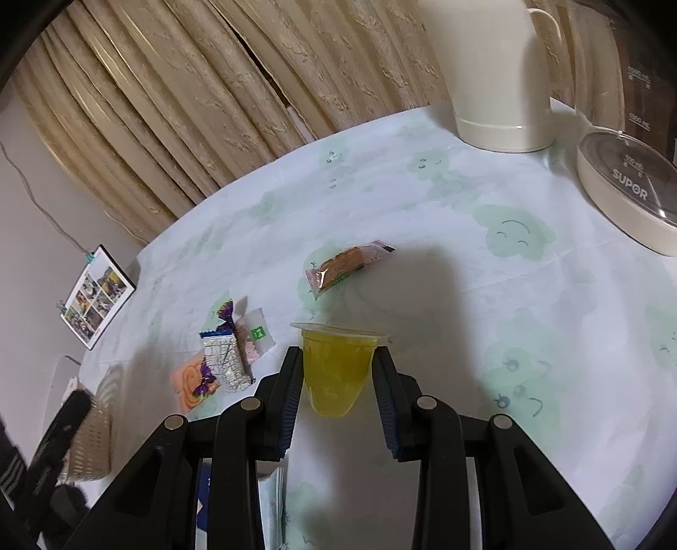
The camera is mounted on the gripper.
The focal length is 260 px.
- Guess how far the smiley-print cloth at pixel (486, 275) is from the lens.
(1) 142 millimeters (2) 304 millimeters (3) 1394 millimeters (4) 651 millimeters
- (1) 142 millimeters
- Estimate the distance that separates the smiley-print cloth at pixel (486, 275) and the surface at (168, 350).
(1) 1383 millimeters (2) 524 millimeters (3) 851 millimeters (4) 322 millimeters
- (4) 322 millimeters
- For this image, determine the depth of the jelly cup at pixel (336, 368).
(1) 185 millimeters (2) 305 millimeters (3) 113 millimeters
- (3) 113 millimeters
